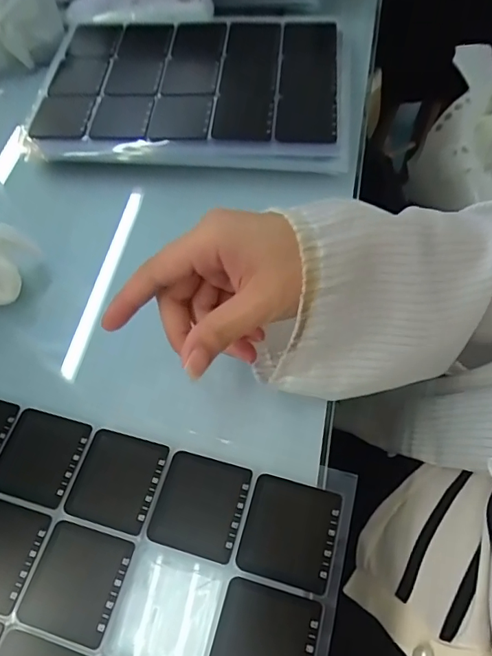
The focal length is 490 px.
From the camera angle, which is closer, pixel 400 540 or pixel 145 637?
pixel 145 637

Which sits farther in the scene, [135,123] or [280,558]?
[135,123]

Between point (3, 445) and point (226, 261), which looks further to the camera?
point (3, 445)

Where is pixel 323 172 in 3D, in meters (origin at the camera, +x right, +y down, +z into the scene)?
(0.061, -0.122, 0.411)

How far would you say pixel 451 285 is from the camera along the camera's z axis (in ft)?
0.98

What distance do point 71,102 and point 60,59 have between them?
0.08m

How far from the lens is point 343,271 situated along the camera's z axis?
26.0 centimetres

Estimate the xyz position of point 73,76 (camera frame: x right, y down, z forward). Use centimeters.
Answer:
(-16.8, -24.0, 48.6)

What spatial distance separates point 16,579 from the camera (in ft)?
0.83

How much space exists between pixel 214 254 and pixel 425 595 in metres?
0.25

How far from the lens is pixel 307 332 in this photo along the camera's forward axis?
0.27 metres

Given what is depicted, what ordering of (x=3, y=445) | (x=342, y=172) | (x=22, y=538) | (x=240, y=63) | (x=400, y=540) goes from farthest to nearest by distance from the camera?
(x=240, y=63), (x=342, y=172), (x=400, y=540), (x=3, y=445), (x=22, y=538)

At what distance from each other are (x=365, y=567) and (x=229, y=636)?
0.14 m

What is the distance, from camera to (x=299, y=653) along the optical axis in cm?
23.6

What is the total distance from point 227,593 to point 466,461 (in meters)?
0.19

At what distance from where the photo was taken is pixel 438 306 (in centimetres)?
29.5

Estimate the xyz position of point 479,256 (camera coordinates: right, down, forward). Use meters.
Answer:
(0.140, -0.042, 0.312)

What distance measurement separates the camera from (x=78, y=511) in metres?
0.27

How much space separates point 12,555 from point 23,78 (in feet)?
1.63

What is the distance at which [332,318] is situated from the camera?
0.27 metres

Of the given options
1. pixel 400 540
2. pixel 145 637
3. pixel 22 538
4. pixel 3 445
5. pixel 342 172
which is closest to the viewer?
pixel 145 637

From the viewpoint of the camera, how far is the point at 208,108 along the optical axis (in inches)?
17.62

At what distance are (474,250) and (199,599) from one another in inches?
10.17
